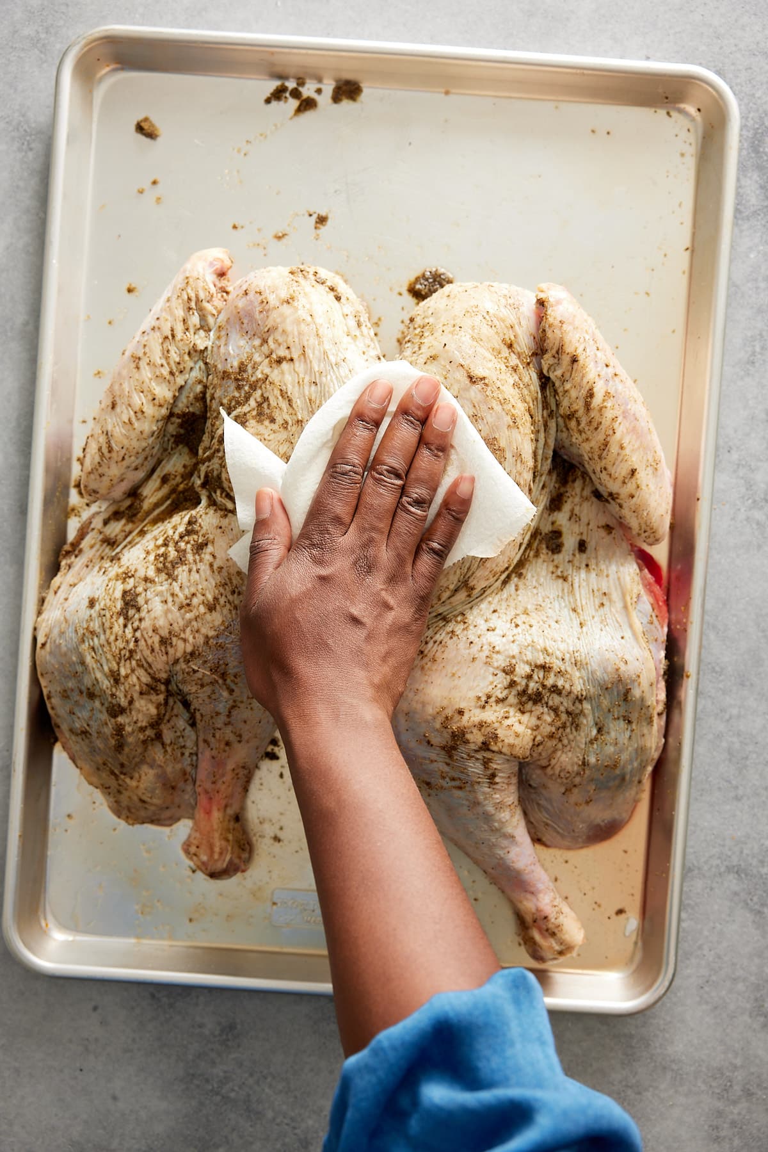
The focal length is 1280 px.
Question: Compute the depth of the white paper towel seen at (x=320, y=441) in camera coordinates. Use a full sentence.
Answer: Relative to the camera, the white paper towel seen at (x=320, y=441) sits at a depth of 21.9 in.

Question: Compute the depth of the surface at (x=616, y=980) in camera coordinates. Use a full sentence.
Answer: Relative to the camera, the surface at (x=616, y=980) sits at a depth of 27.1 in.

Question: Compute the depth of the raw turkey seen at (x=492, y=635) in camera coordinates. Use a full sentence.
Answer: Relative to the camera, the raw turkey seen at (x=492, y=635) sits at a depth of 23.5 in.

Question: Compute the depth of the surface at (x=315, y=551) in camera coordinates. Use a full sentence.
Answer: Relative to the camera, the surface at (x=315, y=551) sits at a depth of 21.5 in.

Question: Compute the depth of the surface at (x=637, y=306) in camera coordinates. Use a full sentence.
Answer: Relative to the camera, the surface at (x=637, y=306) sits at a depth of 27.0 in.

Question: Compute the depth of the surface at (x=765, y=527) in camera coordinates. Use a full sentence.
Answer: Relative to the camera, the surface at (x=765, y=527) sits at a depth of 27.8 in.

